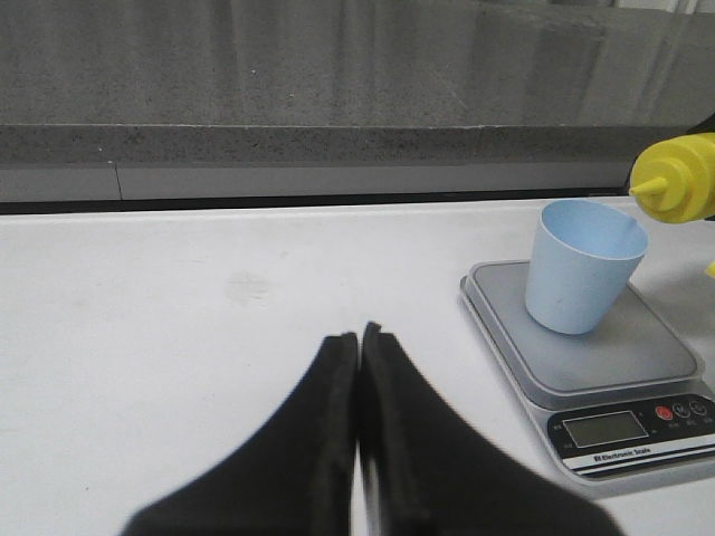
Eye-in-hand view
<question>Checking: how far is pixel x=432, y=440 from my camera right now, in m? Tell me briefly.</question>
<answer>From the viewpoint of this photo, pixel x=432, y=440 is 0.073 m away.</answer>
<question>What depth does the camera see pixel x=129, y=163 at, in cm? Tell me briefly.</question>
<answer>Pixel x=129, y=163 is at a depth of 53.5 cm.</answer>
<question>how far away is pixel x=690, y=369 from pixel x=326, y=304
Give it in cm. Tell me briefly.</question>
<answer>Pixel x=326, y=304 and pixel x=690, y=369 are 28.2 cm apart.</answer>
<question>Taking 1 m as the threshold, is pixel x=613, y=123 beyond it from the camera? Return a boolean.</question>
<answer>False</answer>
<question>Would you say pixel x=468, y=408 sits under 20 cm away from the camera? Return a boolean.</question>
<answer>False</answer>
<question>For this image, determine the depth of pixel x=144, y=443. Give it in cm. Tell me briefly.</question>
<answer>Pixel x=144, y=443 lies at roughly 35.6 cm from the camera.</answer>
